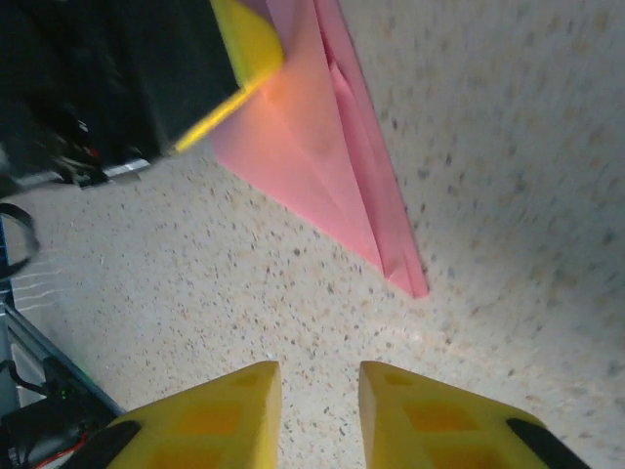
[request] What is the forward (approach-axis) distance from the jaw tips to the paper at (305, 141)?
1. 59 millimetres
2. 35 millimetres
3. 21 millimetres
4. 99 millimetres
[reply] 4.
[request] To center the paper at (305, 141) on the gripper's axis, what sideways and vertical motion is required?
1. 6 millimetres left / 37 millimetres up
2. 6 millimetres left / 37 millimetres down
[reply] 1.
